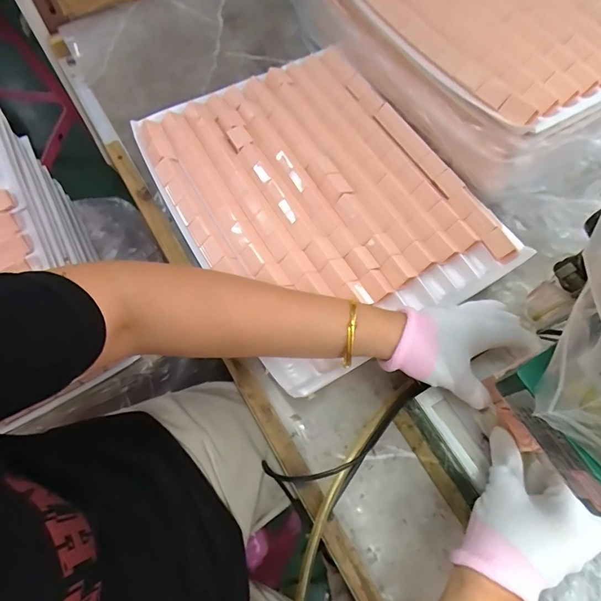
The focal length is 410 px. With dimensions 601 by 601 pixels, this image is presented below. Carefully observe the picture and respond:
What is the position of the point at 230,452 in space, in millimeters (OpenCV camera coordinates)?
(-80, 174, 471)

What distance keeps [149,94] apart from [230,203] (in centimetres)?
28.2

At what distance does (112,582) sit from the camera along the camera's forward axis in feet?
0.870

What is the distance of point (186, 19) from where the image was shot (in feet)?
2.104

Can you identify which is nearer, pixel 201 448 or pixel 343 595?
pixel 201 448

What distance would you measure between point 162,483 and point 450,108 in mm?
477

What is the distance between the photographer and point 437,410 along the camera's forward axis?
14.79 inches

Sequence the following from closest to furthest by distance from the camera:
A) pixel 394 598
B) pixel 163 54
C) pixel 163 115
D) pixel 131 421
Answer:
pixel 394 598, pixel 131 421, pixel 163 115, pixel 163 54

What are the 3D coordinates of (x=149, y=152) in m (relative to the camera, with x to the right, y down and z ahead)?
(-0.180, -0.177, 0.492)

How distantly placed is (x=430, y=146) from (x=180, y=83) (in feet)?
1.231

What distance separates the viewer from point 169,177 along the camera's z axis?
0.477 meters

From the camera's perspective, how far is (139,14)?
627 mm

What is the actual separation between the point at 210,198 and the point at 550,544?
43.3 centimetres

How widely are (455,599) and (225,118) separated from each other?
529mm

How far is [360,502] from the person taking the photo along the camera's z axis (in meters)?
0.385

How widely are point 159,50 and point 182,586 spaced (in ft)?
2.241

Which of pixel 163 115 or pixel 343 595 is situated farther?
pixel 343 595

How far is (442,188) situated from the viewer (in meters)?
0.478

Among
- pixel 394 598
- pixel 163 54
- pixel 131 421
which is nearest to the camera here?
pixel 394 598

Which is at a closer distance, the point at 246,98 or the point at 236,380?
the point at 236,380

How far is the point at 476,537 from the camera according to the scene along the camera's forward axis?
30.5 centimetres

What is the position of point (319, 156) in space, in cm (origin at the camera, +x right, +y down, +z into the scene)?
(2.2, -16.8, 48.1)

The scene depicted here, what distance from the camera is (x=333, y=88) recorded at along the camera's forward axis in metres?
0.541
